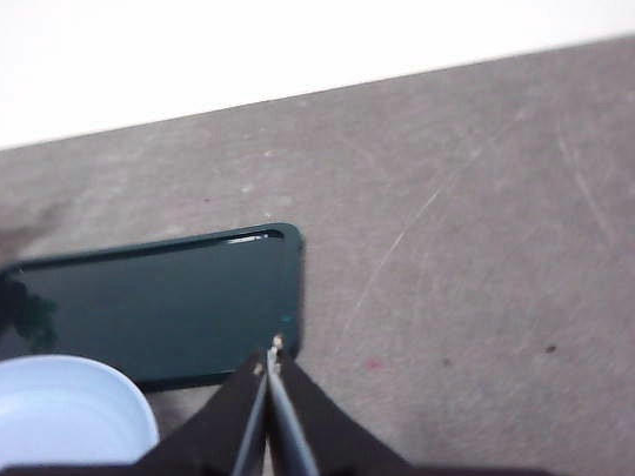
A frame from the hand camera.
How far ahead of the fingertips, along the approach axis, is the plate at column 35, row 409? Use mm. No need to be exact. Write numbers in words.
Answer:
One hundred fifty-three millimetres.
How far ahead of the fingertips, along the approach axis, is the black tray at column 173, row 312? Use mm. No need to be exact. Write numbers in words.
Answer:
Two hundred twenty millimetres.
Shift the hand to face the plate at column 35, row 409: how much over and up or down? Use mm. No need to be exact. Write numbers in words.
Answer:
Left one hundred thirty-five millimetres and down one hundred twenty millimetres.
